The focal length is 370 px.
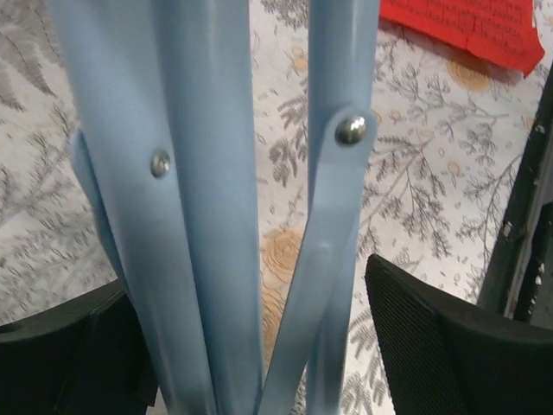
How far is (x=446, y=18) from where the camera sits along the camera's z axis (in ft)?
0.99

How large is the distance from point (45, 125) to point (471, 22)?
0.33 m

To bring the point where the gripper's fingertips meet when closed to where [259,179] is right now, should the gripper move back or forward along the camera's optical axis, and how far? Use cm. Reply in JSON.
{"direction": "forward", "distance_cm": 7.4}

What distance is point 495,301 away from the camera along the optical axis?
23.1cm

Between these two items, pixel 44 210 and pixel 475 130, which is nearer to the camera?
pixel 44 210

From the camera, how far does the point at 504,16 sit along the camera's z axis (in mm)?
320

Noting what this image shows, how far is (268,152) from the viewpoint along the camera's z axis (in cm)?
23.1

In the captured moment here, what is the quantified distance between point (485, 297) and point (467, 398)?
185 millimetres

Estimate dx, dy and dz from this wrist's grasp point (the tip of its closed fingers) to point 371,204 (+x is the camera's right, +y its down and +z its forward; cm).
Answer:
(6.2, -2.2, 8.4)

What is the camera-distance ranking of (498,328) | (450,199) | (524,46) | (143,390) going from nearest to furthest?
(498,328)
(143,390)
(450,199)
(524,46)

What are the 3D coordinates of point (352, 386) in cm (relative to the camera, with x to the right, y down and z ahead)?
(4.0, 9.2, 19.0)

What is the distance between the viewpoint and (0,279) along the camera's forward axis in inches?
6.85

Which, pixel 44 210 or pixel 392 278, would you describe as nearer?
pixel 392 278

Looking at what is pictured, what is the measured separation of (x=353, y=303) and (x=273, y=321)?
4.7cm

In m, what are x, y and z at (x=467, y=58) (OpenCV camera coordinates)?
(0.157, -0.123, 0.304)

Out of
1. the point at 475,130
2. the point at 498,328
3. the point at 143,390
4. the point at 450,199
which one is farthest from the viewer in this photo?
the point at 475,130

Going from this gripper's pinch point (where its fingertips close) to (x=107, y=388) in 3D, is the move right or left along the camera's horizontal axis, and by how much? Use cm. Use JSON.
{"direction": "left", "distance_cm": 3.7}

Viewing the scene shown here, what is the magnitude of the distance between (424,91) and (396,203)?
0.10 m

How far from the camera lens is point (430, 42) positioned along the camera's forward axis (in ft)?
0.99

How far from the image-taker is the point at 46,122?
207 mm

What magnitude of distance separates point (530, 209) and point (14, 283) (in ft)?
1.07

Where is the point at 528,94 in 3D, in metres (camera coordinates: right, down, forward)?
(0.208, -0.093, 0.305)

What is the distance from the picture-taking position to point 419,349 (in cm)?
9.3

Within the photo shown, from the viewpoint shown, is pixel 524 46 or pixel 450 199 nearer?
pixel 450 199

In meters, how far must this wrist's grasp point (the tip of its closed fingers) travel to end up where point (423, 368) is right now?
0.07

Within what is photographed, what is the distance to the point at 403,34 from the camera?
0.30 meters
